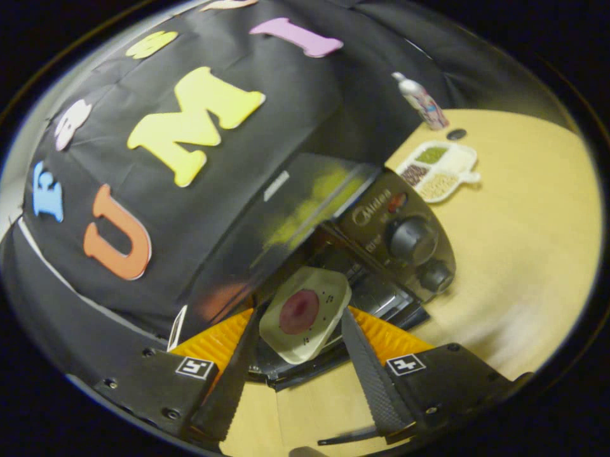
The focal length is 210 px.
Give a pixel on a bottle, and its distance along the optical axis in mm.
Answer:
(422, 101), 309 mm

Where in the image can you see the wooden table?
(523, 254)

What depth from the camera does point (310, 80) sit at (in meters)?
0.41

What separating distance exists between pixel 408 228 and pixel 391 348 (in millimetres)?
90

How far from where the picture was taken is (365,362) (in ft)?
0.25

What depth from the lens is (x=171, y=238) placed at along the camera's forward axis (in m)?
0.49

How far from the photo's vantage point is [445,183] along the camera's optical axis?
26.9cm

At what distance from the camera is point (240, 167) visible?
485 mm

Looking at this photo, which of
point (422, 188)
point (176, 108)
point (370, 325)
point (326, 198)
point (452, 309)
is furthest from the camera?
point (176, 108)

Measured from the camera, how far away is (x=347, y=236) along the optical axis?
12.4 cm

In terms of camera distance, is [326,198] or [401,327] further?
[401,327]

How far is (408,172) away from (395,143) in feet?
0.81

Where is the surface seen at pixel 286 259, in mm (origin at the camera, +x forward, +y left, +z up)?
(123, 11, -22)

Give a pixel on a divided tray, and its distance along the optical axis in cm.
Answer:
(439,170), 29.4 cm

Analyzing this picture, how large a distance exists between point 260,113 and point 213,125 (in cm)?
12.9

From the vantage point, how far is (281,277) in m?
0.13

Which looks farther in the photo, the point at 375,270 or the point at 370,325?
the point at 375,270

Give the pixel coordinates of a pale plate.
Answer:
(305, 313)

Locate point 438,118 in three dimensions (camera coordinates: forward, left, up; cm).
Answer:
(32.7, -31.9, 29.6)

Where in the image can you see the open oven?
(332,254)

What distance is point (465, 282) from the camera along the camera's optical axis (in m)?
0.18

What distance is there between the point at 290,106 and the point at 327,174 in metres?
0.42
